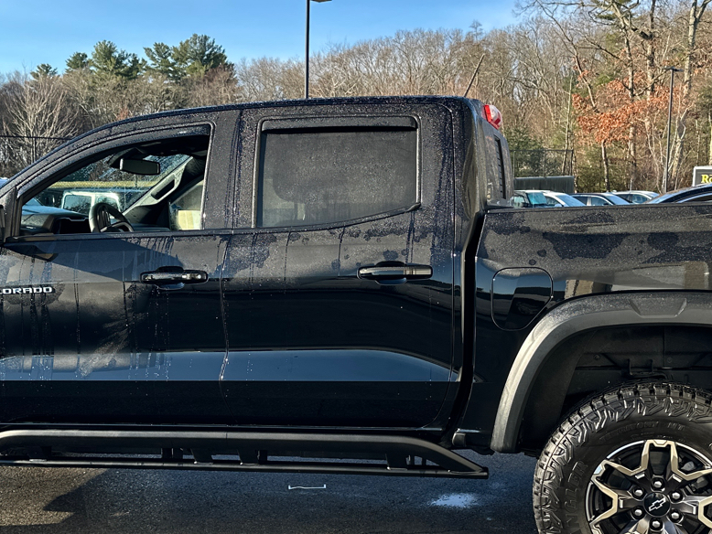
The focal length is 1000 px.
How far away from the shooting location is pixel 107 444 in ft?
13.8

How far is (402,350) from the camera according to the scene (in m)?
3.99

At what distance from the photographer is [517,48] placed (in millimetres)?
68913

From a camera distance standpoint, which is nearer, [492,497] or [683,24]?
[492,497]

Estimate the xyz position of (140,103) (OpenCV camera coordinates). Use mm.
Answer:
(-13401, -10102, 63085)

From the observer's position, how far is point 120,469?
18.9 ft

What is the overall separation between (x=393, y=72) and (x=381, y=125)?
207ft

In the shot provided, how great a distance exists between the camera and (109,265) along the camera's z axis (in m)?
4.19

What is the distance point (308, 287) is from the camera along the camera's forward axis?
4.03 m

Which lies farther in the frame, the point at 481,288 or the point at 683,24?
the point at 683,24

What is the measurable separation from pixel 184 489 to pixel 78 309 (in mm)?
1640

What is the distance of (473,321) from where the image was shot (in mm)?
3939

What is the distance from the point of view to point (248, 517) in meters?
4.97

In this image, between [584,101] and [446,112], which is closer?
[446,112]

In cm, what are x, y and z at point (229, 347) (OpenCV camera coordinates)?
(-52, 33, 411)

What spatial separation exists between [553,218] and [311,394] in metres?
1.19

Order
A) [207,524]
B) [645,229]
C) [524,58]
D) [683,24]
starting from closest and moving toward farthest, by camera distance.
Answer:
[645,229] → [207,524] → [683,24] → [524,58]

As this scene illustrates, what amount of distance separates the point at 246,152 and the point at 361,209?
56cm

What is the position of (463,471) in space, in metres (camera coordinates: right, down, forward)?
(0.43, 0.81, 3.95)

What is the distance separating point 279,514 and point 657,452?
204 centimetres

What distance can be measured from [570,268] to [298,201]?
1148 millimetres

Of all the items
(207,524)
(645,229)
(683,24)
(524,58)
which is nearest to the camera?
(645,229)

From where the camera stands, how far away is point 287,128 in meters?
4.27
